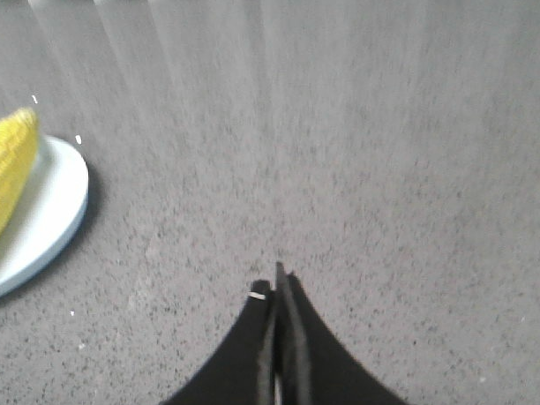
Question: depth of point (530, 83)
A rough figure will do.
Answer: Roughly 43cm from the viewpoint.

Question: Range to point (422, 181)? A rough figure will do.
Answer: 35cm.

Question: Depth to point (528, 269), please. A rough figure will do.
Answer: Somewhere near 29cm.

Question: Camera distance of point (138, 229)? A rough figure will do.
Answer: Depth: 34cm.

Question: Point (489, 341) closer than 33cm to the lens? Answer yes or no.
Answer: yes

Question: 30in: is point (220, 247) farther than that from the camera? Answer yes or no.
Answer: no

